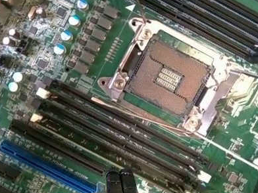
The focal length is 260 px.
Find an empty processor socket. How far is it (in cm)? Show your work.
Pixel: (170, 77)
Endpoints: (139, 63), (199, 94)
Apparent size = √((199 − 139)² + (94 − 63)²) = 68 px
Real size ≈ 5.7 cm
Distance = focal length × real size ÷ apparent size = 260 × 5.7 ÷ 68 = 21.8 cm
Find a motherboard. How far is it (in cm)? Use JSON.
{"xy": [55, 25], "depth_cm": 21.7}
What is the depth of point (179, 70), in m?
0.21
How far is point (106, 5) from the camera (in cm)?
21.3
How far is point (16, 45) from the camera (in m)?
0.22
